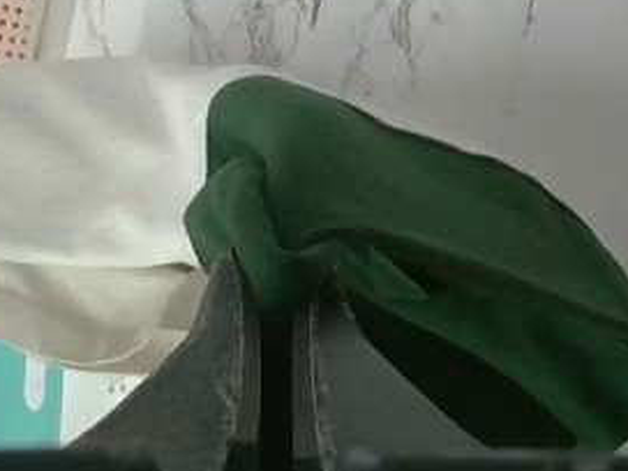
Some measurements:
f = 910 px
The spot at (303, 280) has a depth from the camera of 12.8 centimeters.
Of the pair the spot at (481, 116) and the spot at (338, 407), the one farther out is the spot at (481, 116).
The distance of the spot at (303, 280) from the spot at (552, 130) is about 29.0 centimeters.
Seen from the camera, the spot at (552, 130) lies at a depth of 39.4 centimeters.
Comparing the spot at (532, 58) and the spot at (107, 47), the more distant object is the spot at (107, 47).
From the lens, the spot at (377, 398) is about 9.1 centimeters away.
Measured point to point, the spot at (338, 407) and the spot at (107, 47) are 58.4 centimeters apart.
